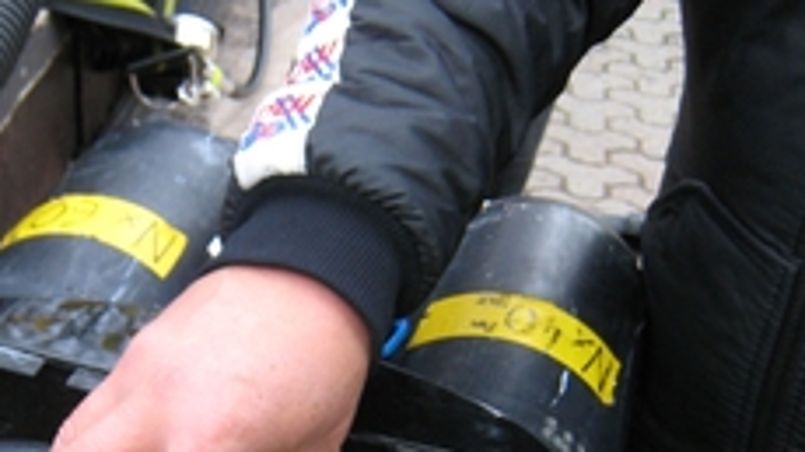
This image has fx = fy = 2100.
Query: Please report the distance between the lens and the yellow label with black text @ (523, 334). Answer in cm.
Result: Estimated at 102.6cm.
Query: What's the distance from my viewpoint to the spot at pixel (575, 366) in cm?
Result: Close to 102.6cm.
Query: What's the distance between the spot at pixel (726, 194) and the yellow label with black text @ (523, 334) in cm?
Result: Close to 12.7cm.
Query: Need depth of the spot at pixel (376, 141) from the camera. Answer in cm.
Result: It's about 91.2cm away.
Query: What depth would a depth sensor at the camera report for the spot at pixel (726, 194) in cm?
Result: Maybe 104.5cm.
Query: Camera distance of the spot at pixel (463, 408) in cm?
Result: Around 96.3cm.
